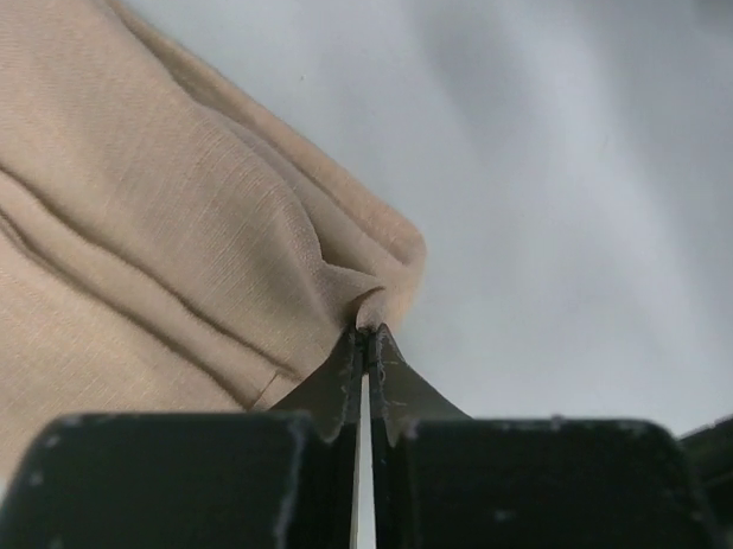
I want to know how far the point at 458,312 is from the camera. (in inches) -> 6.5in
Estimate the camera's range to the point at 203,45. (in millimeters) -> 154mm
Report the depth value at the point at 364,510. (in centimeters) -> 8.9cm
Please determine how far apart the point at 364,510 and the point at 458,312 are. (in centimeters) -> 8.9cm
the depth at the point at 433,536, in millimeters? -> 30mm
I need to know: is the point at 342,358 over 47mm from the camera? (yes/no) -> Yes
